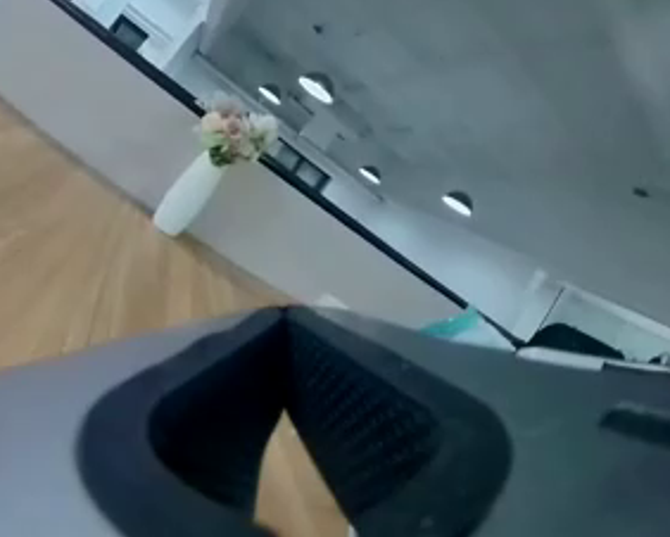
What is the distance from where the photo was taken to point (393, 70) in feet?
14.676

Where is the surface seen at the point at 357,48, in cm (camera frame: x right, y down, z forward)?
(40.8, -303.7, 440.7)

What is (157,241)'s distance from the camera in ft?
2.046

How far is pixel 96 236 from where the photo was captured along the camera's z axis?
1.511 feet

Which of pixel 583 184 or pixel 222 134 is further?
pixel 583 184

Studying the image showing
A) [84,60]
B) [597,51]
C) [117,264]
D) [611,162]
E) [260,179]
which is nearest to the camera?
[117,264]

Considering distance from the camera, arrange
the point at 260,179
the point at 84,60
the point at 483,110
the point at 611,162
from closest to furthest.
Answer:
the point at 84,60
the point at 260,179
the point at 611,162
the point at 483,110

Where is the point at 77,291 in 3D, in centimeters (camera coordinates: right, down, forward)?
(-27.3, 4.3, 34.5)

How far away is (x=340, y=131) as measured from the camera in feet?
21.718

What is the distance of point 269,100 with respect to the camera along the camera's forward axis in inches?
237.05

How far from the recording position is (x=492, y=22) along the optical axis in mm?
2793

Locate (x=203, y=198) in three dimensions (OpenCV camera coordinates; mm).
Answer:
(-264, -131, 684)

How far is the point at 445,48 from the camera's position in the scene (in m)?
3.525

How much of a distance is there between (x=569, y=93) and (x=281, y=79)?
4.573 m

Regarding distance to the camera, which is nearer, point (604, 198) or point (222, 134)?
point (222, 134)

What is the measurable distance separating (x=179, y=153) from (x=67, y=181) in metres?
0.252

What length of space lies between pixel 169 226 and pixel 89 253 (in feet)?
0.879

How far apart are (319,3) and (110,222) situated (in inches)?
184.83

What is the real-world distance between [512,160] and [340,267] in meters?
5.001

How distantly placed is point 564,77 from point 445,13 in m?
1.378

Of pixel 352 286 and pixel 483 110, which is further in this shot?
pixel 483 110

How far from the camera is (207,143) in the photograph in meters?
0.581

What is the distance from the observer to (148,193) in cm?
70.6
